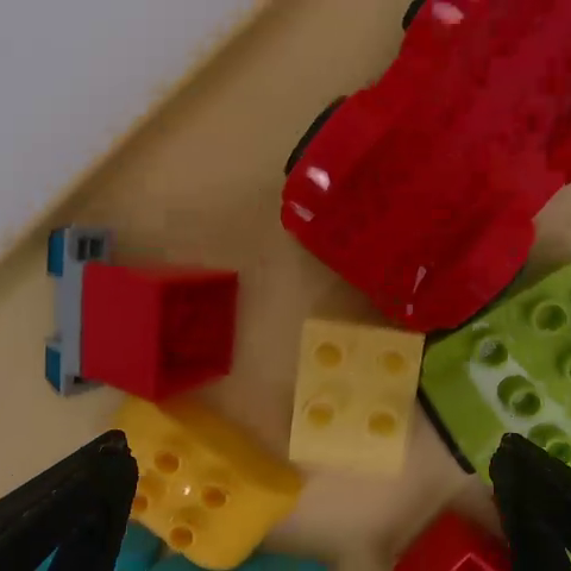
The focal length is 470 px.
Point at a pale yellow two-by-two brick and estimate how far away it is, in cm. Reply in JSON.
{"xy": [356, 395], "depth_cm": 12.8}
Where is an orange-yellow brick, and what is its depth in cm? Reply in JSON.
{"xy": [207, 481], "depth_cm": 13.4}
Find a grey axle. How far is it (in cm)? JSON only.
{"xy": [71, 312], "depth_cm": 13.4}
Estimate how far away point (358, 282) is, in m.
0.124
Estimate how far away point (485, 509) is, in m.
0.149
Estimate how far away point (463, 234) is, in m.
0.115
